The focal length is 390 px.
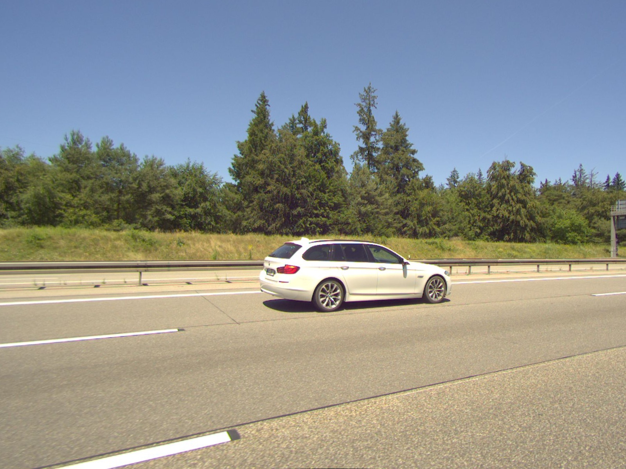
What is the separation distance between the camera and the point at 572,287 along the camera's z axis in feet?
41.0

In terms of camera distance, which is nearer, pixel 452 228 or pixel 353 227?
pixel 353 227

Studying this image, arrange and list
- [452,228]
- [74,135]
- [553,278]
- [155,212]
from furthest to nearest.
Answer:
[452,228], [155,212], [74,135], [553,278]

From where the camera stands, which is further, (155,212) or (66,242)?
(155,212)

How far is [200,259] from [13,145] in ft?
205

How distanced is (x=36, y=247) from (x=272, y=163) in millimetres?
30073

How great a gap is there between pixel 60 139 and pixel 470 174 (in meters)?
68.5

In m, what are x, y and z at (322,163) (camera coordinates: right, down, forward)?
(1.57, -10.47, 59.26)

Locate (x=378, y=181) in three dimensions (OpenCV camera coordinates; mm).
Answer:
(11811, -9030, 68270)

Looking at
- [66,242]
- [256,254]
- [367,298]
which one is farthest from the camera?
[66,242]

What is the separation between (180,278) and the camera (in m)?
6.77

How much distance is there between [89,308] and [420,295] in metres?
7.45

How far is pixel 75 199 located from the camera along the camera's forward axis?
46421mm

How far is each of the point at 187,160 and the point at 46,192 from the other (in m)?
24.5

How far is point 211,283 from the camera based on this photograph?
7.25 meters

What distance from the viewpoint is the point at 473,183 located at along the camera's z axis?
256 feet

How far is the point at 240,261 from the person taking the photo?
23.9ft

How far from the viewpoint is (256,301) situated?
24.3ft

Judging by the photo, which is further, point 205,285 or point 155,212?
point 155,212

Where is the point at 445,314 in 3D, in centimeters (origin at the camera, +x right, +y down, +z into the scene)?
(262, 153, 745)

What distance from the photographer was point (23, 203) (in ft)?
142

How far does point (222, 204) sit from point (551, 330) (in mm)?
52808

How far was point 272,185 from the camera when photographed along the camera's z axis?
51655mm
